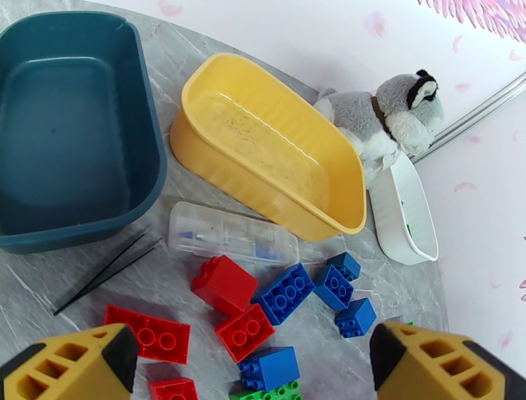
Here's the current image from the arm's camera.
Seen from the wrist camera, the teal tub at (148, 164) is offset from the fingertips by 8.1 cm to the left.
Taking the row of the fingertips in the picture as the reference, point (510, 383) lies below it.
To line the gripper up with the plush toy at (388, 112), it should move 18.2 cm to the right and 4.6 cm up.
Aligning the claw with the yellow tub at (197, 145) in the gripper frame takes 5.1 cm to the left and 2.5 cm up.
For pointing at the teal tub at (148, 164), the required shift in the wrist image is up.
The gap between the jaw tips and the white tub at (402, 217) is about 37.0 cm.
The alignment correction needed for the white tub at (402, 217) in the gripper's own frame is 22.5 cm to the right and 10.7 cm down.
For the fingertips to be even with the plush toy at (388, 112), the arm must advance 29.4 cm.
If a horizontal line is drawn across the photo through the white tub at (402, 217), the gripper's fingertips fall below it.
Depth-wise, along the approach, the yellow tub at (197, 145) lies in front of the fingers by 17.0 cm.
